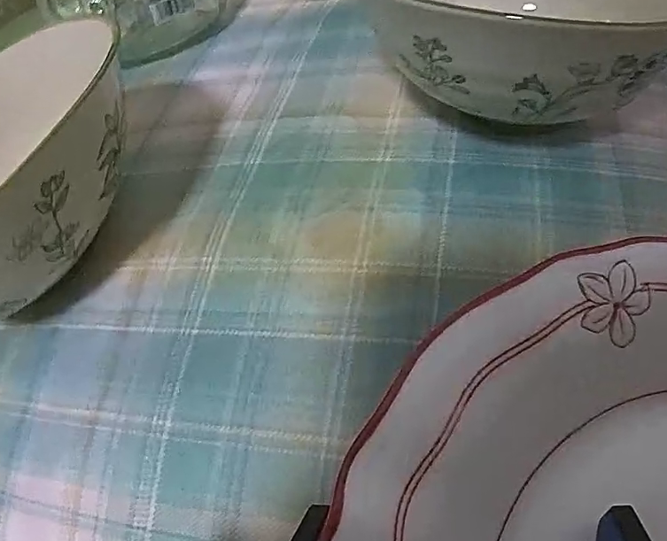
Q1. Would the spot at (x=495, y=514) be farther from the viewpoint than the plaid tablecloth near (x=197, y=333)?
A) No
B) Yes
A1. A

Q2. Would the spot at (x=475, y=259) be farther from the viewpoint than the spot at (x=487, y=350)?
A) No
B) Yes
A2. B

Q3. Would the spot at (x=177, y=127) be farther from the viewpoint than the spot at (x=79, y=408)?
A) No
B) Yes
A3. B

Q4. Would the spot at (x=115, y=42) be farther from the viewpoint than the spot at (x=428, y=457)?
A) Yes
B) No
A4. A

